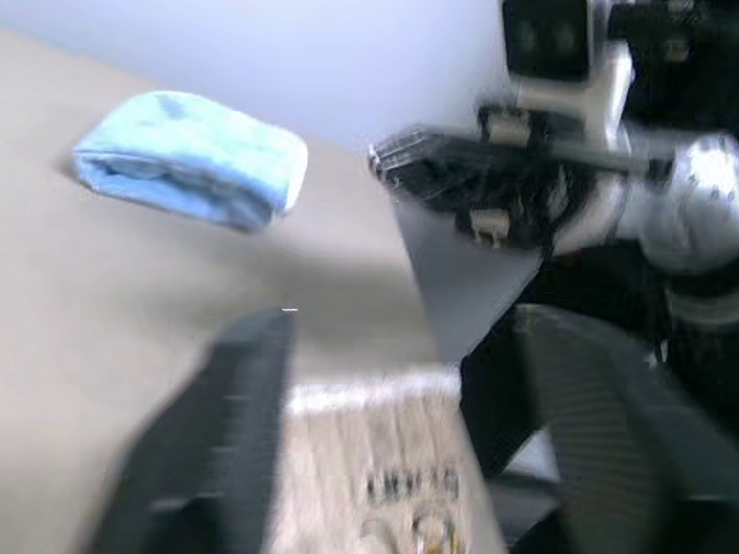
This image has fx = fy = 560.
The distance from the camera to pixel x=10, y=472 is 21.2 centimeters.
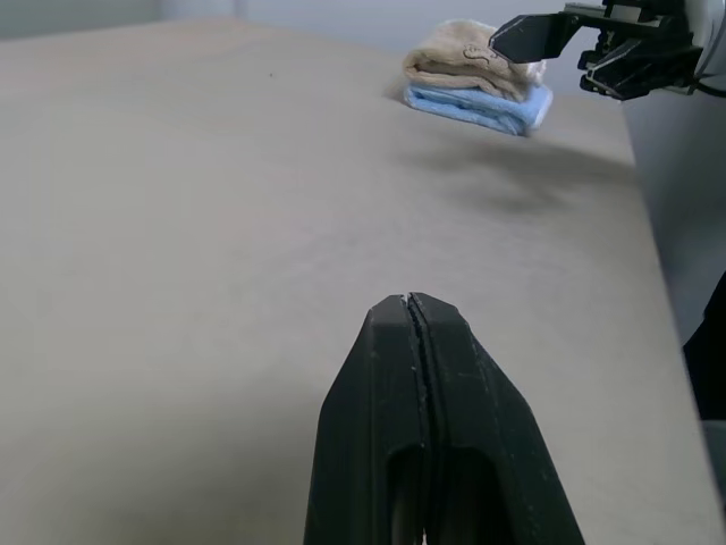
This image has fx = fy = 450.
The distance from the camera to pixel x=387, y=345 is 7.3 centimeters.
